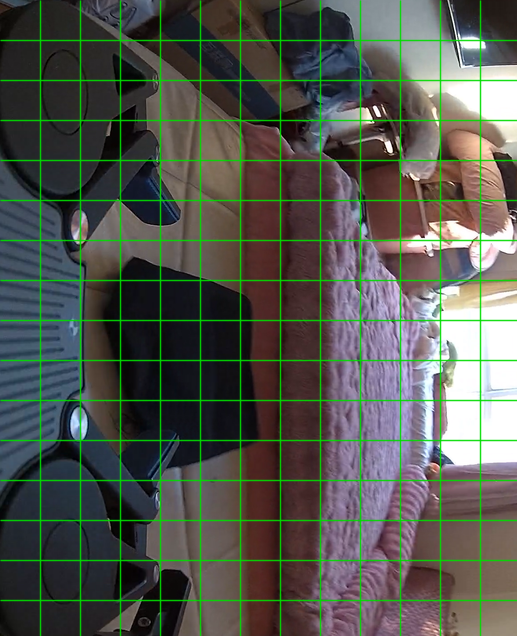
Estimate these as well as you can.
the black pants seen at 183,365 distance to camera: 408 mm.
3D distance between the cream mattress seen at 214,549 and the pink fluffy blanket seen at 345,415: 395 mm.
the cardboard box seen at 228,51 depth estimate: 990 mm.
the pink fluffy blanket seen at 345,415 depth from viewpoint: 695 mm.
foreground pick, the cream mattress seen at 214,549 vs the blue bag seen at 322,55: The cream mattress.
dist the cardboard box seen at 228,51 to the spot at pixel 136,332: 1228 mm.
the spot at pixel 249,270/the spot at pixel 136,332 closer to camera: The spot at pixel 136,332.
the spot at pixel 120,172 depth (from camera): 74 mm.
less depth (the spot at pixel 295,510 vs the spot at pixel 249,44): The spot at pixel 295,510.
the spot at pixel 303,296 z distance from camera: 636 mm.
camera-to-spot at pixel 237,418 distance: 481 mm.
